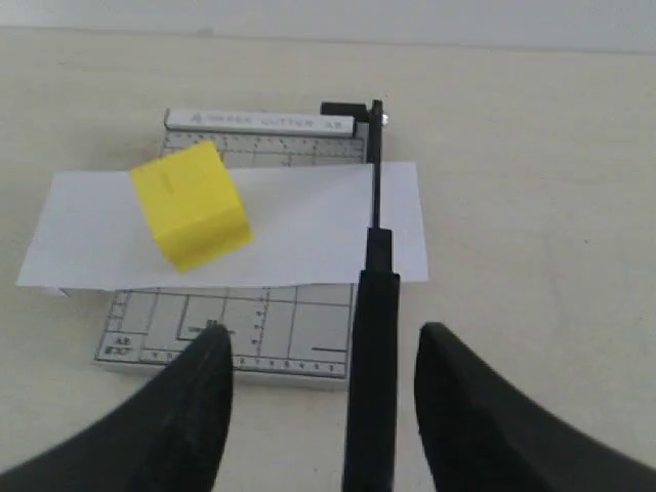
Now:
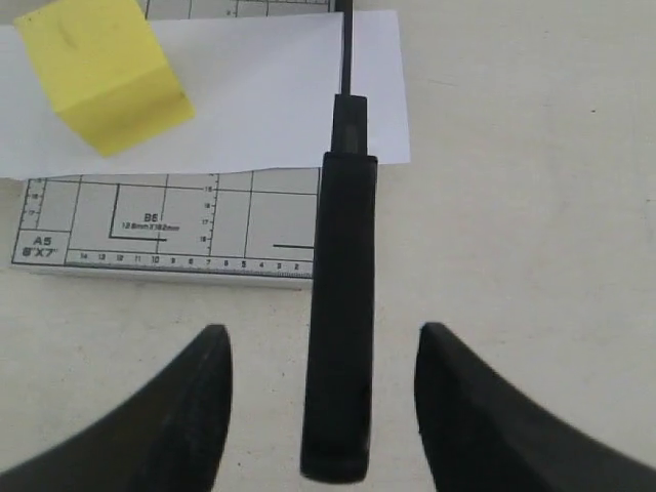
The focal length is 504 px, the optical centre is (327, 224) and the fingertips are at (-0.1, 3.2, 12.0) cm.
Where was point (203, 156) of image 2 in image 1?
[258, 273]
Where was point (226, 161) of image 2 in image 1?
[275, 277]
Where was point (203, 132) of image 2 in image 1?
[259, 254]
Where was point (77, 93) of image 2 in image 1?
[172, 224]
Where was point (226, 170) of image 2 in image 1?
[275, 284]
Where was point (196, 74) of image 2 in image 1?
[256, 209]
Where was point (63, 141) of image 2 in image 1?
[147, 261]
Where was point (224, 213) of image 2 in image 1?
[273, 320]
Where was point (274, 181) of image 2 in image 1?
[314, 295]
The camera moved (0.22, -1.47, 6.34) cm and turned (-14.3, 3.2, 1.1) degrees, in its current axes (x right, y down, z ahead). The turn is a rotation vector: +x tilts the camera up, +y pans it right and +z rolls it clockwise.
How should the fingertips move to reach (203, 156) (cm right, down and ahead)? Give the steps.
Match in image 1: (258, 273)
Lens distortion: small
With the camera's turn undone = (258, 273) rotated by (14.3, -3.2, -1.1) degrees = (228, 148)
Parallax in x = 228 - 203 = 25 px
Pixels from centre = 228 - 327 = -99 px
Depth = (focal length · move right - pixels from centre · move ahead) / parallax = (504 · 0.22 - (-99) · 6.34) / 25 = (110.88 - (-627.66)) / 25 = 738.54 / 25 = 29.5 cm
Right of the camera = (x - centre x) · depth / focal length = (203 - 327) · 29.5 / 504 = -7.3 cm
Down from the camera = (y - centre y) · depth / focal length = (156 - 224) · 29.5 / 504 = -4.0 cm
Offset = (right, down, depth) - fingertips = (-7.3, -4.0, 29.5) - (-0.1, 3.2, 12.0) = (-7.2, -7.2, 17.5) cm
Is that point where the fingertips would close? no
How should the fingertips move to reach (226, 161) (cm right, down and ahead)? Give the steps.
Match in image 1: (275, 277)
Lens distortion: small
With the camera's turn undone = (275, 277) rotated by (14.3, -3.2, -1.1) degrees = (246, 152)
Parallax in x = 246 - 226 = 20 px
Pixels from centre = 246 - 327 = -81 px
Depth = (focal length · move right - pixels from centre · move ahead) / parallax = (504 · 0.22 - (-81) · 6.34) / 20 = (110.88 - (-513.54)) / 20 = 624.42 / 20 = 31.2 cm
Right of the camera = (x - centre x) · depth / focal length = (226 - 327) · 31.2 / 504 = -6.3 cm
Down from the camera = (y - centre y) · depth / focal length = (161 - 224) · 31.2 / 504 = -3.9 cm
Offset = (right, down, depth) - fingertips = (-6.3, -3.9, 31.2) - (-0.1, 3.2, 12.0) = (-6.2, -7.1, 19.2) cm
Is that point where the fingertips would close? no
